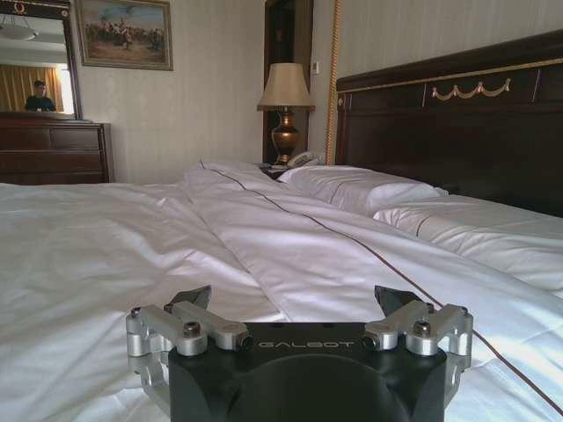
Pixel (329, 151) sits 2.36 m from the camera.
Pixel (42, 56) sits 2.96 m from the camera.
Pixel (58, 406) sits 0.38 m from the camera.
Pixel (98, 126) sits 2.86 m from the camera.
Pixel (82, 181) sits 2.92 m from the camera.
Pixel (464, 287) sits 0.48 m from the camera.
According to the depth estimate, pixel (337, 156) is 2.18 m from the camera.
